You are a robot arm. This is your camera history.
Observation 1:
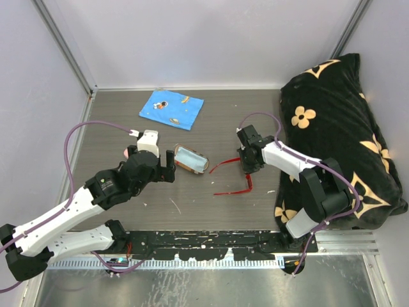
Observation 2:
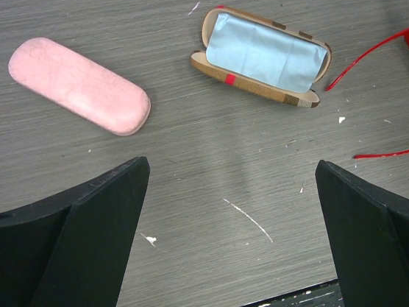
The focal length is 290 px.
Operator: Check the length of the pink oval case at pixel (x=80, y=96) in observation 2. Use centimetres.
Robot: 16.1 cm.
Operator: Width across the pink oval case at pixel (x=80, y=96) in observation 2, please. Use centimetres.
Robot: 5.9 cm.
